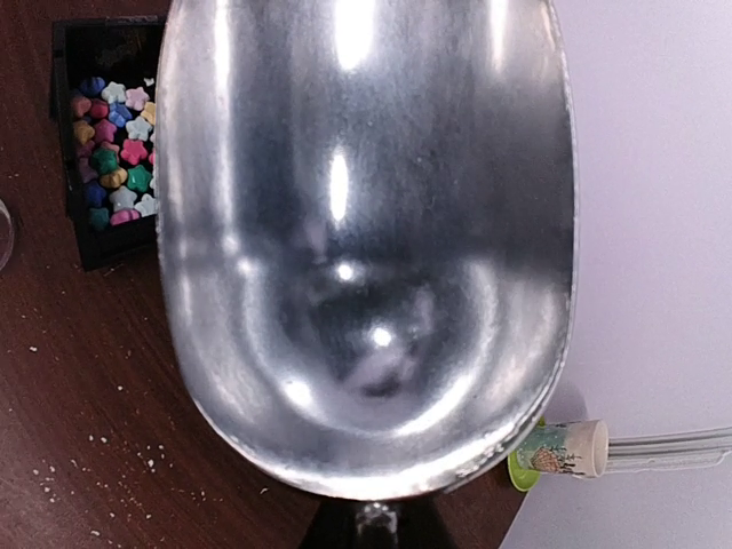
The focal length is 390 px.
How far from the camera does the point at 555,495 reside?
1.953 feet

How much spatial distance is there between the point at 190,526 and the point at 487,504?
42.9 centimetres

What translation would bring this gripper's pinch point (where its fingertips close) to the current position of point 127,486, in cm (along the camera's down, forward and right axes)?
(10.5, 12.6, -18.3)

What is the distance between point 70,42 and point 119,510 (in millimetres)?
346

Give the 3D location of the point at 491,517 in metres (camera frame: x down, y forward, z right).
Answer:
(0.375, 0.492, 0.182)

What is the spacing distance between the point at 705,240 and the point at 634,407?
322 mm

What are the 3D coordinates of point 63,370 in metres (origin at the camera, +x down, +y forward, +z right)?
(0.070, 0.210, -0.219)

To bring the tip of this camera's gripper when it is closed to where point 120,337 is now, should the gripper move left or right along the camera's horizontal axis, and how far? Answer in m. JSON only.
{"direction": "left", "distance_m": 0.189}

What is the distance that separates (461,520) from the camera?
1.461 feet

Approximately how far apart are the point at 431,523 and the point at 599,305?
0.57 m

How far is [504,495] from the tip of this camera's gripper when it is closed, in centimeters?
57.0

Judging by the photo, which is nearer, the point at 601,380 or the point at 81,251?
the point at 81,251

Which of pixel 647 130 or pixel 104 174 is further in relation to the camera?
pixel 647 130

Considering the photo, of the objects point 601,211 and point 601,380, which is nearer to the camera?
point 601,211

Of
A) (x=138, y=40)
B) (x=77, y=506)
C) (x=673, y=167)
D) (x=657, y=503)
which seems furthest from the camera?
(x=657, y=503)

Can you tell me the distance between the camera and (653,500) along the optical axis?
45.4 centimetres

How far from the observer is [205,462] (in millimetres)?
265

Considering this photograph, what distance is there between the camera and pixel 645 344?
1.627ft

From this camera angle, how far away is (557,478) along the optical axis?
2.074 ft

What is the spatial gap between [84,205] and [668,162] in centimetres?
60.1

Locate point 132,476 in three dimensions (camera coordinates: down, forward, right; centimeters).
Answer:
(15.2, 22.3, -17.8)

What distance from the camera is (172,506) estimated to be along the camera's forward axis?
0.773 ft

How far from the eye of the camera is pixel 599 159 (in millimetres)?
443

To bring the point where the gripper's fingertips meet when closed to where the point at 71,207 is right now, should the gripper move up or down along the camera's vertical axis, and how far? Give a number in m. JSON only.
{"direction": "up", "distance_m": 0.094}

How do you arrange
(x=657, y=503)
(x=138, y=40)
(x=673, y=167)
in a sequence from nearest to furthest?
(x=138, y=40) → (x=673, y=167) → (x=657, y=503)

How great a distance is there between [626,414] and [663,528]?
0.733ft

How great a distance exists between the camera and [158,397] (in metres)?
0.26
